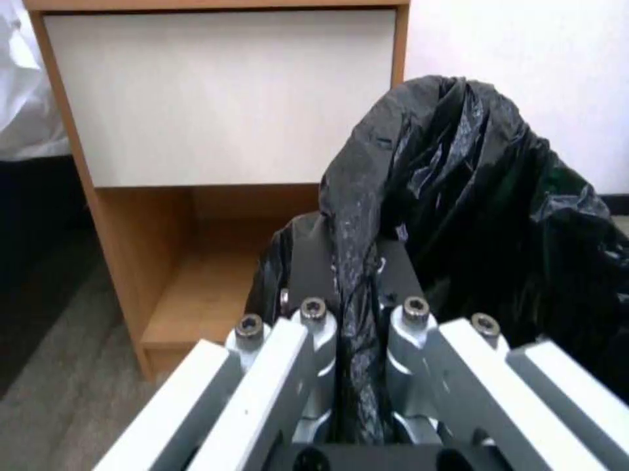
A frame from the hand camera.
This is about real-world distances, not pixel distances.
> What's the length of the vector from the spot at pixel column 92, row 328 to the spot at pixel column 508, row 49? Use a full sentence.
The straight-line distance between the spot at pixel column 92, row 328 and the spot at pixel column 508, row 49 is 0.961 m.
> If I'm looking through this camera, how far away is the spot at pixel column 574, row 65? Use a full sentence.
The camera's distance to the spot at pixel column 574, row 65 comes out to 0.700 m.
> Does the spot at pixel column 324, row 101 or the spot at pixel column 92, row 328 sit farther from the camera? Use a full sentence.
Looking at the spot at pixel column 324, row 101 and the spot at pixel column 92, row 328, the one further back is the spot at pixel column 92, row 328.
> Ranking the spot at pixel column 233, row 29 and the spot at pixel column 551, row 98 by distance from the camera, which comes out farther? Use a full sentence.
Comparing the spot at pixel column 551, row 98 and the spot at pixel column 233, row 29, the more distant object is the spot at pixel column 551, row 98.
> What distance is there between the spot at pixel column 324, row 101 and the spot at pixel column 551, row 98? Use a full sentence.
A string stretched from the spot at pixel column 324, row 101 to the spot at pixel column 551, row 98 would measure 0.669 m.
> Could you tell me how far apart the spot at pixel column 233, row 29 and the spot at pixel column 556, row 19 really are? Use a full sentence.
The Euclidean distance from the spot at pixel column 233, row 29 to the spot at pixel column 556, row 19 measures 0.705 m.
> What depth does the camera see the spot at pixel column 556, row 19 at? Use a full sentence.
The spot at pixel column 556, row 19 sits 0.663 m from the camera.
